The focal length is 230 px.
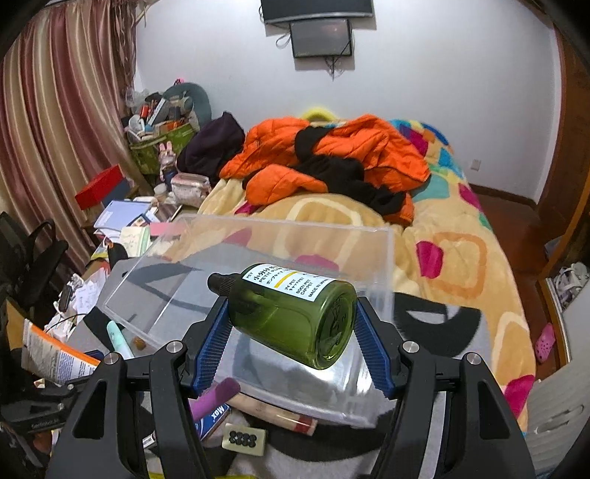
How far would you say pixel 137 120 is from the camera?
142.7cm

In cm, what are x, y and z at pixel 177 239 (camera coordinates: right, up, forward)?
(-15.1, 0.1, 26.8)

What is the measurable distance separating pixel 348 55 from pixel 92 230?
1.85m

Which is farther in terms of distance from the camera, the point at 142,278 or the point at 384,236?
the point at 142,278

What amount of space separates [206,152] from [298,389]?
977 millimetres

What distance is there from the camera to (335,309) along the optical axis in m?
0.09

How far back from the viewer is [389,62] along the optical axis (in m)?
1.10

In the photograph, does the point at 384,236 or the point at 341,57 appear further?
the point at 341,57

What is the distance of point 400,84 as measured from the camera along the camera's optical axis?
1.19 meters

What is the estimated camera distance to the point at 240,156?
2.614 ft

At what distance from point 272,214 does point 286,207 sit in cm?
3.1

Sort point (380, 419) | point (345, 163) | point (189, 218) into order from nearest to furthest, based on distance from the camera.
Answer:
point (380, 419)
point (189, 218)
point (345, 163)

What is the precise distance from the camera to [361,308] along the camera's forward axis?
0.323 ft

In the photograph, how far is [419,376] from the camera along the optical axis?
56mm

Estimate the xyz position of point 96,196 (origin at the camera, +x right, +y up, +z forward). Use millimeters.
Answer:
(-917, 206, 752)

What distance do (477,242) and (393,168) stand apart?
306 millimetres

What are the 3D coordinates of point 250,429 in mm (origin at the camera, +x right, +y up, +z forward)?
(-34, -148, 131)

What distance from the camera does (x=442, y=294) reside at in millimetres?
381

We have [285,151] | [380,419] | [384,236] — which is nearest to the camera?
[380,419]

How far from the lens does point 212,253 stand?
0.29 meters

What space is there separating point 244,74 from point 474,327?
187.9cm

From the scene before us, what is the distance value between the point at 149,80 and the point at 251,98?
42.62 inches

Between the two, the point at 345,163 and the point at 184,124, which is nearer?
the point at 345,163
